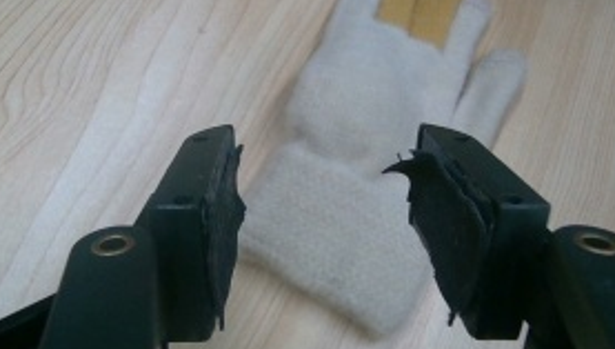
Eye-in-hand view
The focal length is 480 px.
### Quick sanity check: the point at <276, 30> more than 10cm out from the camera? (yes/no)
Yes

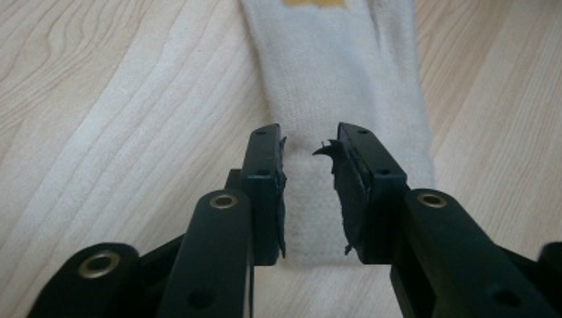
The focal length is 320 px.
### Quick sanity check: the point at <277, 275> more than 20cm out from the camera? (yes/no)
No

